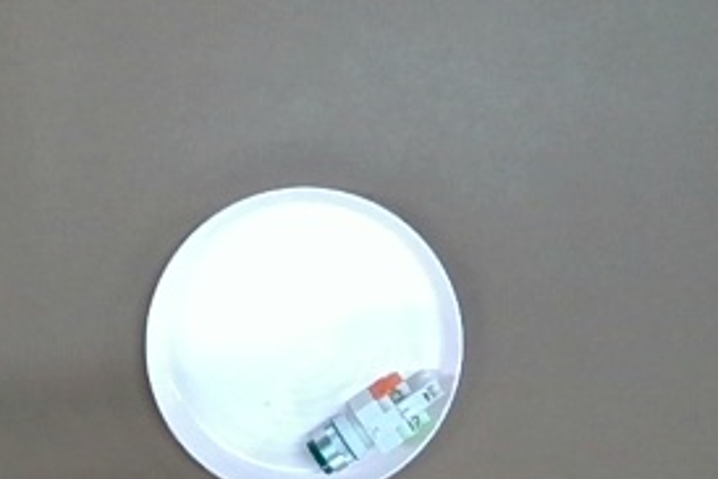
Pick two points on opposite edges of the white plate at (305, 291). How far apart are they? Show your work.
True size: about 18.5 cm
Opposite edges: (148, 345), (462, 345)
Size in the image = 462 - 148 = 314 px
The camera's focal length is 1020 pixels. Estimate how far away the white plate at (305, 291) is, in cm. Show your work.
Distance = focal length * true size / size in the image = 1020 * 18.5 / 314 = 60.1 cm
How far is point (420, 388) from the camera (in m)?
0.59
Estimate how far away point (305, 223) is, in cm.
59.7
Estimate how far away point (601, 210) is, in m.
0.60
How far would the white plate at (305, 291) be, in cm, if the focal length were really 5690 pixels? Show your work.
Distance = focal length * true size / size in the image = 5690 * 18.5 / 314 = 335.2 cm
